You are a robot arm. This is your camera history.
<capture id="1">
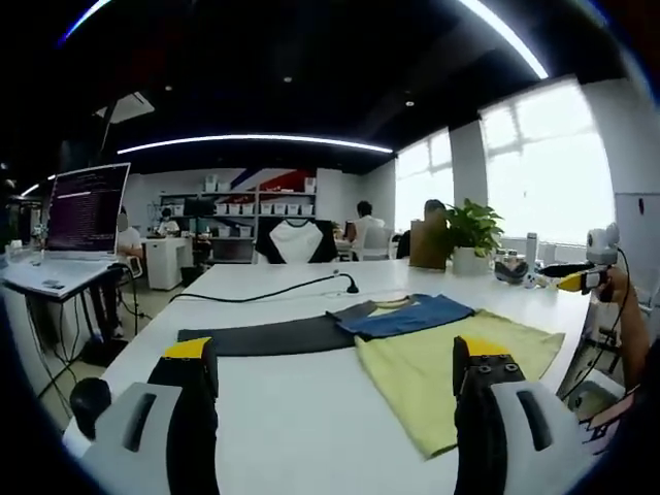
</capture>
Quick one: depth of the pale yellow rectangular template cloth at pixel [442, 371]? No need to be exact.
10 inches

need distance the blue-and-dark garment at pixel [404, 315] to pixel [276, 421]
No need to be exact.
14 inches

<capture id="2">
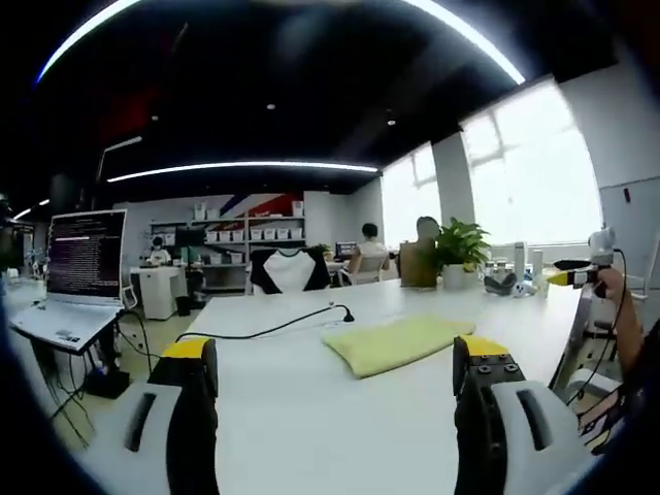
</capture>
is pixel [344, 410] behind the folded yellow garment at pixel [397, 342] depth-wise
No

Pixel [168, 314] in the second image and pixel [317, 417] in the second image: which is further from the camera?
Pixel [168, 314] in the second image

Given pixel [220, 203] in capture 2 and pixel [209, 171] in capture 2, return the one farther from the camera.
Pixel [220, 203] in capture 2

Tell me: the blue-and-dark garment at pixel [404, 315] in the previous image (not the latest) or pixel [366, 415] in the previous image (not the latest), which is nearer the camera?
Pixel [366, 415] in the previous image (not the latest)

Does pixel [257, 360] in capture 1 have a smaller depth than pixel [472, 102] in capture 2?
Yes

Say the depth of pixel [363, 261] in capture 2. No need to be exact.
109 inches

